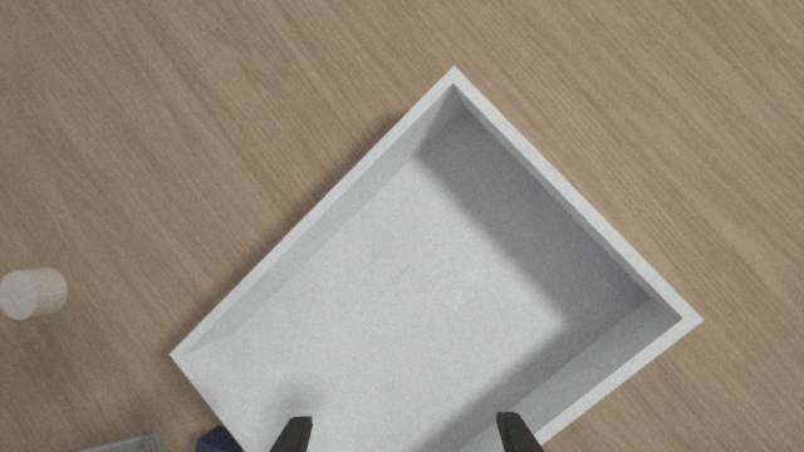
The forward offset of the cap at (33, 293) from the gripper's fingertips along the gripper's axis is 18.8 cm.
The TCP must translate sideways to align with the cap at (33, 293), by 26.4 cm left.
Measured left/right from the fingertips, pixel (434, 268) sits 2.0 cm right.
